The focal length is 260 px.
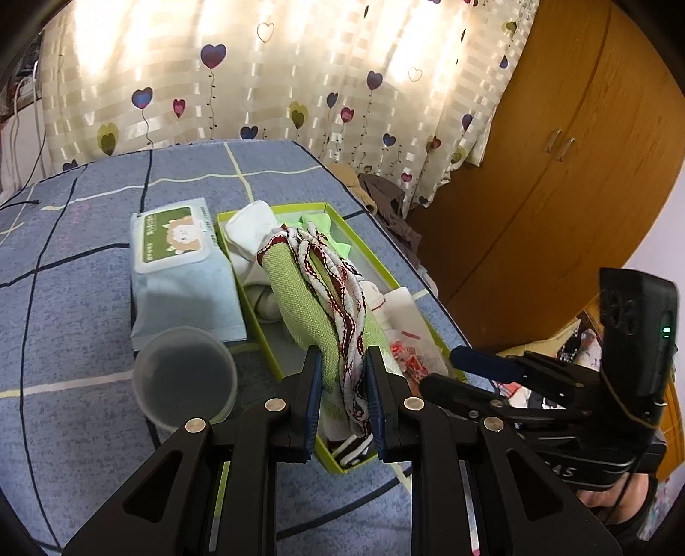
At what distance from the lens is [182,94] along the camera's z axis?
15.11 inches

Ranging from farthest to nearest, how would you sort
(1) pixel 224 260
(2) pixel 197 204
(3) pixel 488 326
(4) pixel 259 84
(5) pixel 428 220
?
(5) pixel 428 220 → (3) pixel 488 326 → (4) pixel 259 84 → (2) pixel 197 204 → (1) pixel 224 260

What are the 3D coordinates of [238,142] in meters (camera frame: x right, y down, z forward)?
(-0.223, -0.315, 0.481)

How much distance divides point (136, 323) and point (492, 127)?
1.07 meters

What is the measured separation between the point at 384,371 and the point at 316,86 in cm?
67.1

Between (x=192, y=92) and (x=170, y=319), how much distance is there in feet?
1.84

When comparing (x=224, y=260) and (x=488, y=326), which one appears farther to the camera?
(x=488, y=326)

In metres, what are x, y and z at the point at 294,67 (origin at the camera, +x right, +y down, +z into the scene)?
(-0.110, -0.524, 0.459)

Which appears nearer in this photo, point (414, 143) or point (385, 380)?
point (385, 380)

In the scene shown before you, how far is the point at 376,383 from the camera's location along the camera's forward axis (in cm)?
9.0

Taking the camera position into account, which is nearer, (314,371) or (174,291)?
(314,371)

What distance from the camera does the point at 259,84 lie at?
1.466 ft

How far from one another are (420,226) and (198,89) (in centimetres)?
96.9

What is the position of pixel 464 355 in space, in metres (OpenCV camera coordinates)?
(0.094, 0.051, 0.179)

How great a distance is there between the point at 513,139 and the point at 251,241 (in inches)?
36.22

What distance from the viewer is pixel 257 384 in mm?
198

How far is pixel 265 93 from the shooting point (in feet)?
1.57

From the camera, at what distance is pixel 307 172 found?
0.45m

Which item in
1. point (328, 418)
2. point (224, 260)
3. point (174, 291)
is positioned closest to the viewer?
point (328, 418)

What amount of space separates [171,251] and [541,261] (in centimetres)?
96.4

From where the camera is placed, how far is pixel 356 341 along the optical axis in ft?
0.37

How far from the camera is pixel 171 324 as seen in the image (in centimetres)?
16.1

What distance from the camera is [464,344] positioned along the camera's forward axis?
289mm
